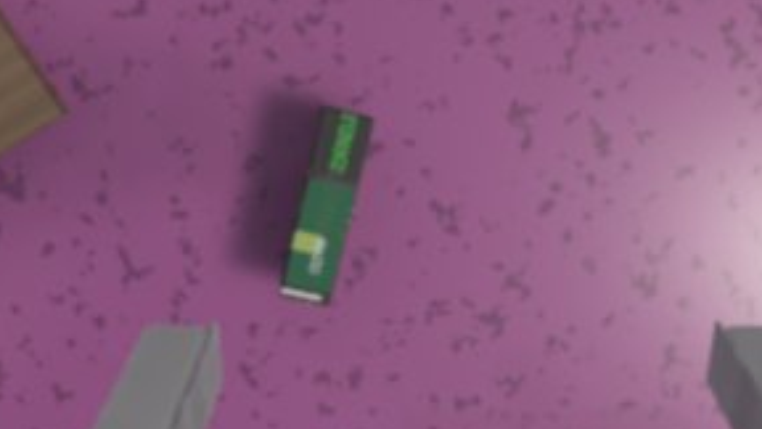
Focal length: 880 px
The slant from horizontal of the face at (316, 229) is 0°.
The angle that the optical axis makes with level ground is 81°.
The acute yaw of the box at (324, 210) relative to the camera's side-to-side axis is 76°.
